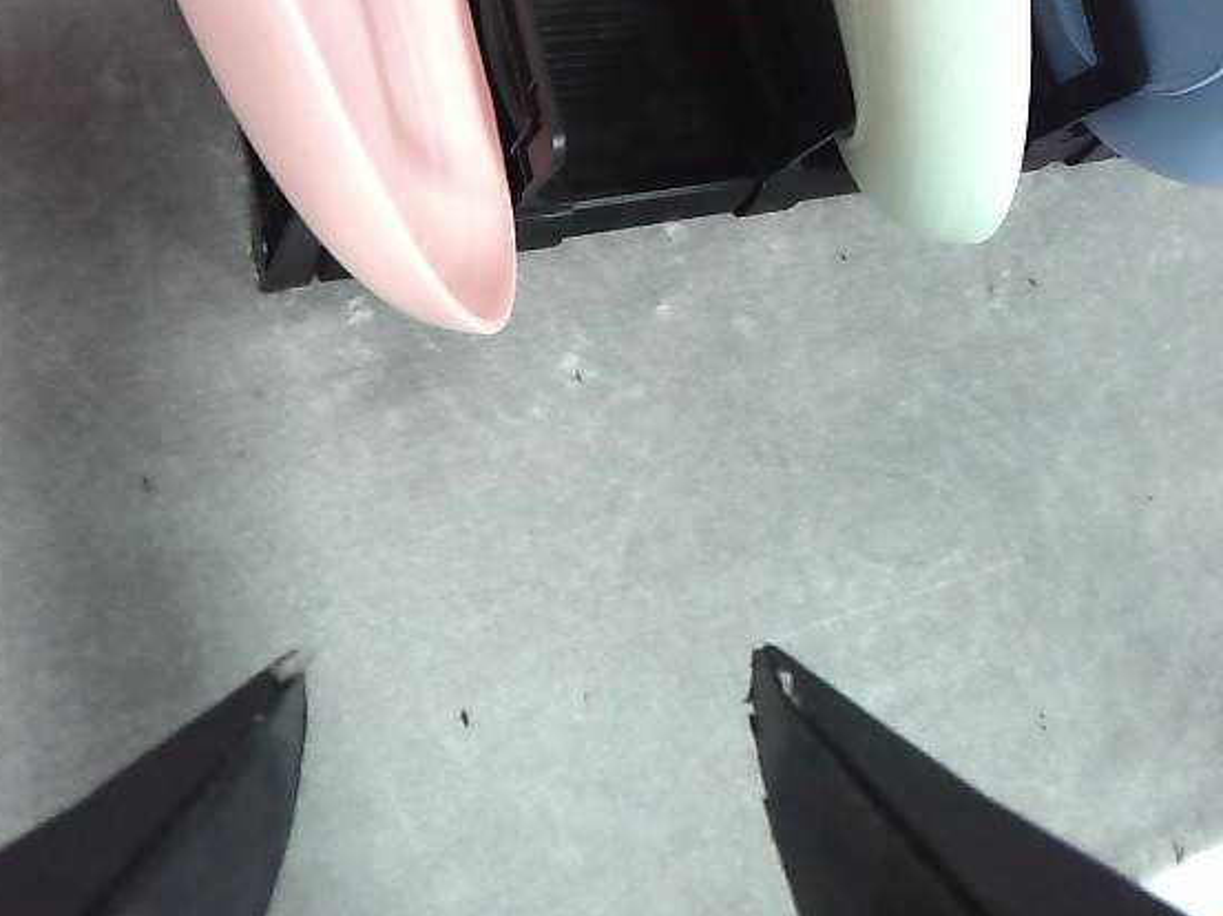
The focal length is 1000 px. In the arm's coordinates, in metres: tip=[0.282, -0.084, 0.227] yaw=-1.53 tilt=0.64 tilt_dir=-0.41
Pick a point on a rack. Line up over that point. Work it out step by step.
Rack: at (649, 65)
Where the gripper would land: (332, 667)
Gap right in the image ≈ 0.105 m
Gap up in the image ≈ 0.217 m
Image right, in the arm's axes = (cos(yaw), sin(yaw)) = (cos(-1.53), sin(-1.53)) = (0.041, -0.999)
Image up, in the arm's axes = (-sin(yaw), cos(yaw)) = (0.999, 0.041)
Move = gap right * image right + gap up * image up = 0.105 * (0.041, -0.999) + 0.217 * (0.999, 0.041) = (0.221, -0.096) m
New position = tip + move = (0.282, -0.084) + (0.221, -0.096) = (0.503, -0.180) m
Distance to move = sqrt(0.221^2 + (-0.096)^2) = 0.241 m
Lined up to begin with (within 0.02 m)? 0.241 >= 0.02, so no
